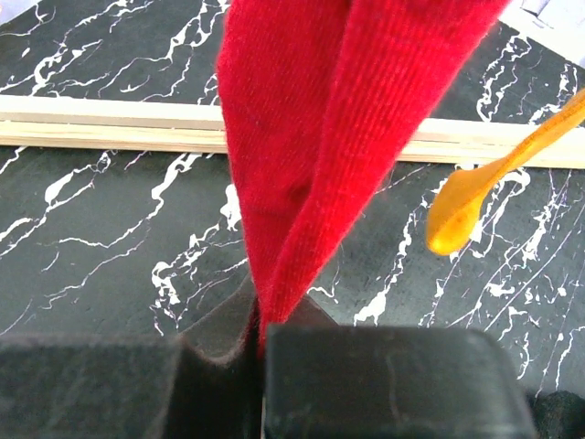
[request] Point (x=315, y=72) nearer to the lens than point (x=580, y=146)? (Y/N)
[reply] Y
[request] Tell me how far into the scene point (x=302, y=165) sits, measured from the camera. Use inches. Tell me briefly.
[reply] The estimated depth of point (x=302, y=165) from the camera is 3.2 in.
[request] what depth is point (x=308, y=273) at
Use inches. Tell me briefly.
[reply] Point (x=308, y=273) is at a depth of 3.2 in.
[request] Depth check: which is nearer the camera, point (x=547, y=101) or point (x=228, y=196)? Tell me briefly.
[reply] Of point (x=547, y=101) and point (x=228, y=196), the one in front from the camera's view is point (x=228, y=196).
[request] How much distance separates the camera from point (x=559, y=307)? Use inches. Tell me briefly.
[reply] Point (x=559, y=307) appears at a camera distance of 11.8 in.
